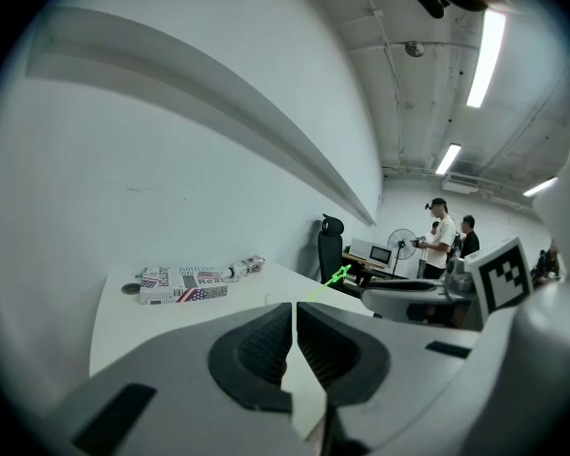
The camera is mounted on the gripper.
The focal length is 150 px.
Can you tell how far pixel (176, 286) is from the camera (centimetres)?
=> 35.4 cm
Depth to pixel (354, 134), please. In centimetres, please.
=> 133.1 cm
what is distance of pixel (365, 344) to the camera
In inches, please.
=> 1.9 in
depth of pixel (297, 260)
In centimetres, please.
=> 112.4 cm
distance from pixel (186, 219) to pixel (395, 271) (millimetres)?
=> 4483 mm
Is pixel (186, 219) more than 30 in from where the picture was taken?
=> No
